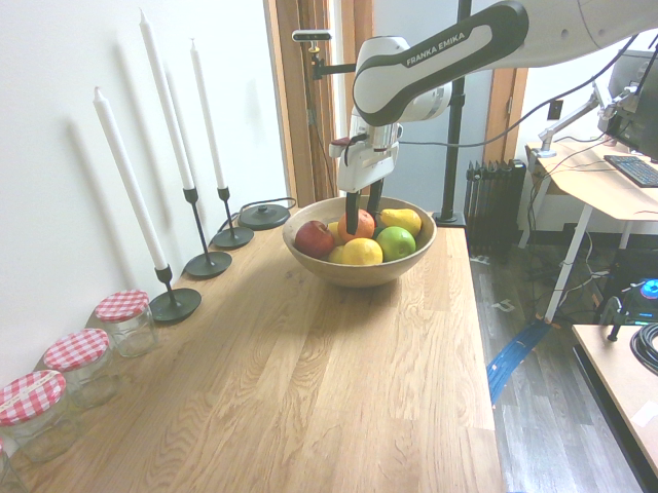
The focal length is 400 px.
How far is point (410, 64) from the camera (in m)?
0.54
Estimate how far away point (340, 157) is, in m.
0.70
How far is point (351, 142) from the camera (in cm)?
68.7
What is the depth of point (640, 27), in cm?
43.7
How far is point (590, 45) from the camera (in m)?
0.46
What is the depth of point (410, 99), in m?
0.56
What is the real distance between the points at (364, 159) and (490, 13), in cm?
30.5
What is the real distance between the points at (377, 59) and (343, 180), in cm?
20.7
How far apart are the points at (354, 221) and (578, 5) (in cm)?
46.5
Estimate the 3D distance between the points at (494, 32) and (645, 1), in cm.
14.2
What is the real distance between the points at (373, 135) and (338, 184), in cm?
10.8
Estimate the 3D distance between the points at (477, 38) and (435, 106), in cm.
15.7
